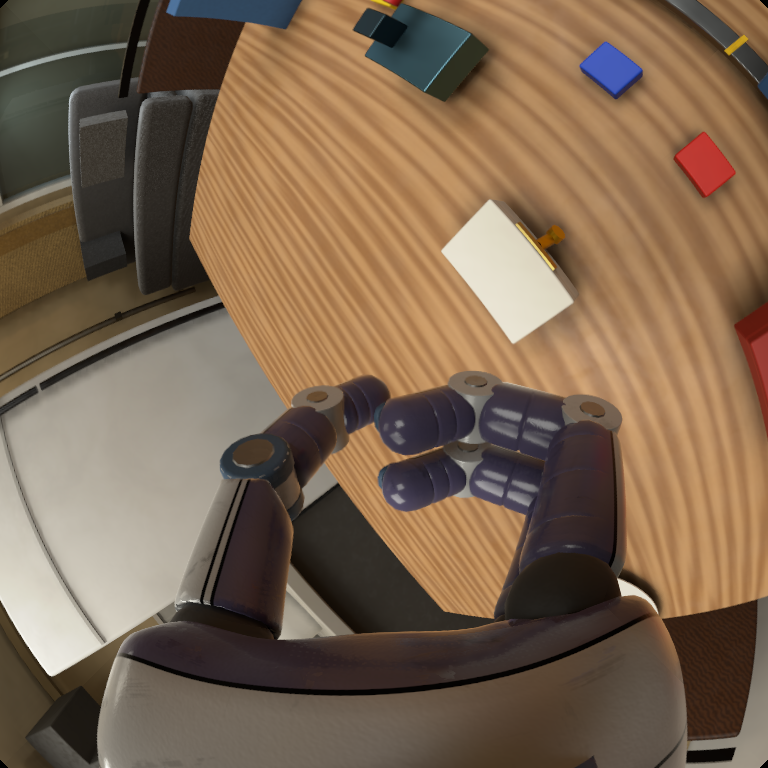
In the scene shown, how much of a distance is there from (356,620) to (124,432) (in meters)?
1.128

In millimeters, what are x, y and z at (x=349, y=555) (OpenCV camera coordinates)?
(-140, 696, 1185)

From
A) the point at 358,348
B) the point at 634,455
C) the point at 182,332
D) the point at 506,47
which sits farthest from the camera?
the point at 182,332

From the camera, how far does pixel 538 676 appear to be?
20 millimetres

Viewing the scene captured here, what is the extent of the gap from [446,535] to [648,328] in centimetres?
45.0

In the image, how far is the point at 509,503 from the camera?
0.088 meters

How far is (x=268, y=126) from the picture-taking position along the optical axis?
37.6 centimetres

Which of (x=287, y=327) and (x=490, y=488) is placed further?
(x=287, y=327)

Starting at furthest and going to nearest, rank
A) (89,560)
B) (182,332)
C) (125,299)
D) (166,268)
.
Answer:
(125,299) > (166,268) > (182,332) > (89,560)

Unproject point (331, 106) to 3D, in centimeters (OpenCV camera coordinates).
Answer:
(-6.6, -34.7, 29.7)

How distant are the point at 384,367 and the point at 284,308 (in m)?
0.234

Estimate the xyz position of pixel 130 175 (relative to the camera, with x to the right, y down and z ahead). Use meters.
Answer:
(-1.615, -1.328, 1.304)

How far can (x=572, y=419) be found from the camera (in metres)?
0.069

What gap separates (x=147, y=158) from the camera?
103.1 centimetres

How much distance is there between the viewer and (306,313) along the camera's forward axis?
506 millimetres

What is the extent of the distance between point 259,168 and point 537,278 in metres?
0.482

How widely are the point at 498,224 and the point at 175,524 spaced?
3.748 feet

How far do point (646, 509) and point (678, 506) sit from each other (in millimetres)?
39

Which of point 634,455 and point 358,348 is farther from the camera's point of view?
point 358,348

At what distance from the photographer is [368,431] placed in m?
0.528

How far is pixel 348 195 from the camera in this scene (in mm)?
349

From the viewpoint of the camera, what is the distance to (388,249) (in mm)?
350
